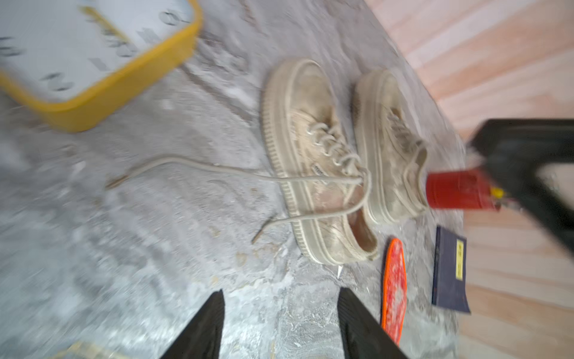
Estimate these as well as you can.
What translation vector, in inches, points from the camera to the yellow clock? Axes: x right, y down, z forward. -> (-5.4, -3.4, 5.5)
What is the position of the shoe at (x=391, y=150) expressed in the camera frame? Axes: x right, y down, z forward. Answer in inches. -> (6.7, -1.9, 12.1)
